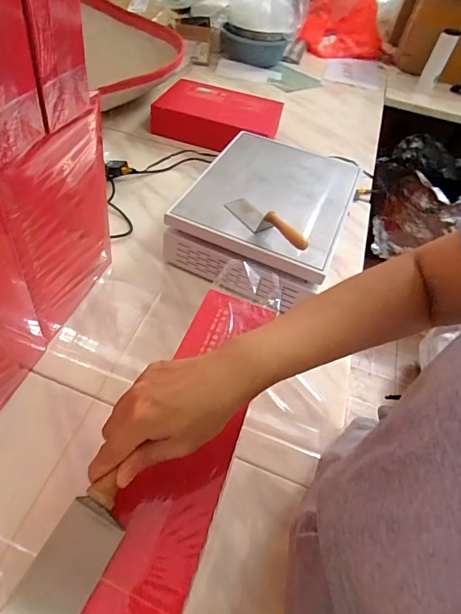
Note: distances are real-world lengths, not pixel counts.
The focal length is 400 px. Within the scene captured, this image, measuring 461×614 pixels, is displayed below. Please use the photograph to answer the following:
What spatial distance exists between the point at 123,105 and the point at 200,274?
734 millimetres

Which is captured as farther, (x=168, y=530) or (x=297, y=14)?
(x=297, y=14)

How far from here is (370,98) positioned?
63.34 inches

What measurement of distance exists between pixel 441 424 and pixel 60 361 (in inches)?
22.48

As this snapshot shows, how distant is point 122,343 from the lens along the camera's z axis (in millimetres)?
703

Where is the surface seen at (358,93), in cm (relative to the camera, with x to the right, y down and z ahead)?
(51.9, -88.1, 162.2)

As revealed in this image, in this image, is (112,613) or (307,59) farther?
(307,59)

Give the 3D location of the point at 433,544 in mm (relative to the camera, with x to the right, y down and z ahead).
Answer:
(117, 137, 261)

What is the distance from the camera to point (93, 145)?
1.933ft

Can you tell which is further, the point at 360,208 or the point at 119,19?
the point at 119,19

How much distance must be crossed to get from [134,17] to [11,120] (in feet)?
4.471

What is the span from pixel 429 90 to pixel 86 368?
6.070ft

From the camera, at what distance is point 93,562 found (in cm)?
30.9

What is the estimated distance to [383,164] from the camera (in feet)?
6.090

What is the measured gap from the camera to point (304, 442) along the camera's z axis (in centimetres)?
65.6

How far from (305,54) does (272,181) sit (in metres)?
1.299

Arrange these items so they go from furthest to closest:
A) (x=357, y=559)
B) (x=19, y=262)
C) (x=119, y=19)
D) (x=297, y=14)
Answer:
(x=297, y=14)
(x=119, y=19)
(x=19, y=262)
(x=357, y=559)

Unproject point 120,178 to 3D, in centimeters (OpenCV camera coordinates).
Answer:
(-28.6, -33.5, 98.3)

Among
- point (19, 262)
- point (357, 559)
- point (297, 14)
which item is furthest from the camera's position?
point (297, 14)

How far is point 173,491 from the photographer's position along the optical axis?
352mm

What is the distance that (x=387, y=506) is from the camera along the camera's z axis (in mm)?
310

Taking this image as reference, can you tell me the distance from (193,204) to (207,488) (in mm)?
531

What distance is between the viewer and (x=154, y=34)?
1.386m
